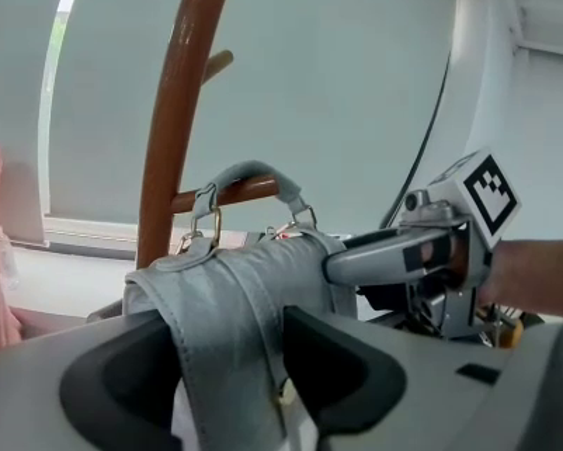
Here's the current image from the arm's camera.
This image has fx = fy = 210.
Q1. What's the camera depth reading for the spot at pixel (205, 136)? Measure in centimeters.
A1. 57.1

Q2. does the camera sit more than 50 cm from the spot at pixel (383, 197)
True or false?
A2. true

Q3. How far off is the spot at pixel (76, 270) from whoever took this picture? Measure in centimeters.
A3. 53.4

Q4. Checking: how far is the spot at pixel (103, 75) from my camera right now? Measure in centimeters.
A4. 33.5

